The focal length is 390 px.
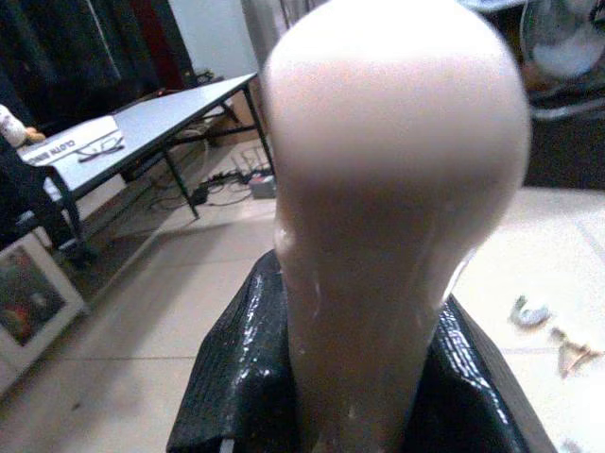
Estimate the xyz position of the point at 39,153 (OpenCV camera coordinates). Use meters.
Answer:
(-0.756, -0.206, 1.101)

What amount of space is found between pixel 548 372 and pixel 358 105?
101.7cm

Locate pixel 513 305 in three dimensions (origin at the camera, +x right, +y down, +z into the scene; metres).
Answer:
(0.546, 0.209, 1.012)

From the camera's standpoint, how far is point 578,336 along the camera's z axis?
0.889 m

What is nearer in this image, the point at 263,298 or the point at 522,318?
the point at 263,298

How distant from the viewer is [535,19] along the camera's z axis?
1.185 meters

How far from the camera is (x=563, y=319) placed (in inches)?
37.07

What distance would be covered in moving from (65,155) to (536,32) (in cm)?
145.6

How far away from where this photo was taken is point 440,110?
0.056 metres

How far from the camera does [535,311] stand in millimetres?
940

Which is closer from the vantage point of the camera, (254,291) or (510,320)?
(254,291)

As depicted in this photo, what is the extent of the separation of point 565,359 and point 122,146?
3.885 ft

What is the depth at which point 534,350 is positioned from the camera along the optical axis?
90.0 centimetres

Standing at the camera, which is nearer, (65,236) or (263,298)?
(263,298)

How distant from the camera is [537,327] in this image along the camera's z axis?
94.3 centimetres

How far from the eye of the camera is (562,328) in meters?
0.914

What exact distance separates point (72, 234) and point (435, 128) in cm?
77.1

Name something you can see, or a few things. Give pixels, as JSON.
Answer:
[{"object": "beige broom handle", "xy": [396, 189]}]
